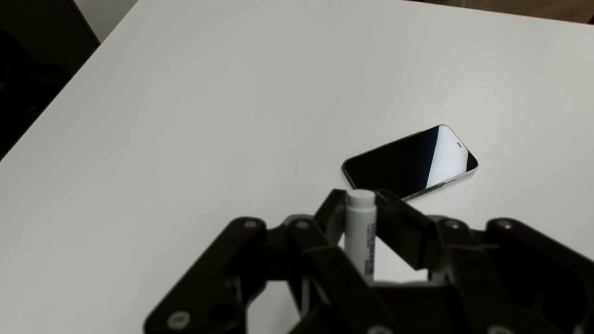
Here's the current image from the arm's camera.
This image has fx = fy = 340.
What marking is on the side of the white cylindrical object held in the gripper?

Dark printed lettering

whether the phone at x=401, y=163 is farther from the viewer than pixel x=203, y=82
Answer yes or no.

No.

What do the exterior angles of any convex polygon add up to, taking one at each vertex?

They add up to 360 degrees.

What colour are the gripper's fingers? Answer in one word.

Black

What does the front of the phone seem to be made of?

It seems to be made of glossy glass.

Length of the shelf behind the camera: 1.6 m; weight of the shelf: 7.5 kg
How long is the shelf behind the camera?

1.6 m

